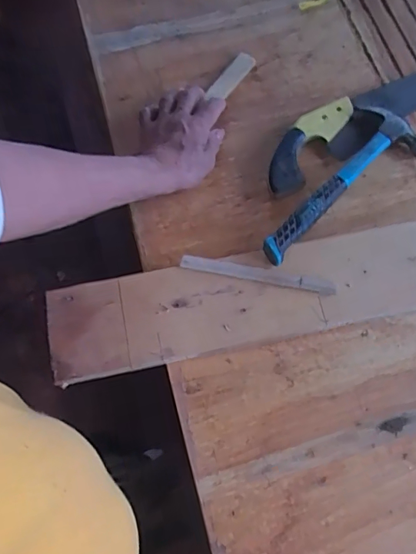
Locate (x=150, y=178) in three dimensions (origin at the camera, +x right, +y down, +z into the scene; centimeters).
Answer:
(-6.3, -10.9, 52.2)

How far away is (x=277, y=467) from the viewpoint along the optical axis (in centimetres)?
45.6

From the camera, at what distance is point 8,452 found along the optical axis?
0.287 metres

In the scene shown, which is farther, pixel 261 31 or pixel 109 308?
pixel 261 31

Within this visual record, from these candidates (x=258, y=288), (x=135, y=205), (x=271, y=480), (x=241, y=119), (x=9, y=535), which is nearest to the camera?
(x=9, y=535)

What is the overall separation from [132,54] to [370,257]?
1.488ft

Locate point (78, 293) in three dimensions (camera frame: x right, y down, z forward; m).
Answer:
(-0.144, 0.020, 0.526)

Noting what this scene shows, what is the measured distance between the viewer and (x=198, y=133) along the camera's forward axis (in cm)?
57.1

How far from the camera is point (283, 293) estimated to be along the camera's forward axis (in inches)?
19.98

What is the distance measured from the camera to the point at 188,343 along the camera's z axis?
1.624 feet

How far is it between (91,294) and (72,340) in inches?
2.14

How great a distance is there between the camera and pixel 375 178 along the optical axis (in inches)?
23.12

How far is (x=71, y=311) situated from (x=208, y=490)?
24.4 cm

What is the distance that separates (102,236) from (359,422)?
1.051m

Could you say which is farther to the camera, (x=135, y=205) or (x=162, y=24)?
(x=162, y=24)

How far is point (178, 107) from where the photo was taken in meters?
0.599

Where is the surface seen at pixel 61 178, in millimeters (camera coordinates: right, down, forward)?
(-140, -93, 458)

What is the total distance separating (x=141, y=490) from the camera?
57.7 centimetres

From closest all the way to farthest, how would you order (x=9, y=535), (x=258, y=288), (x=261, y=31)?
(x=9, y=535)
(x=258, y=288)
(x=261, y=31)

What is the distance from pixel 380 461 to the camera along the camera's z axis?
451mm

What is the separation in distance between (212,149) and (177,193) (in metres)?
0.073

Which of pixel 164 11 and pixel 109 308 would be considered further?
pixel 164 11

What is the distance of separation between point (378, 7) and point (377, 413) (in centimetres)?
61.0
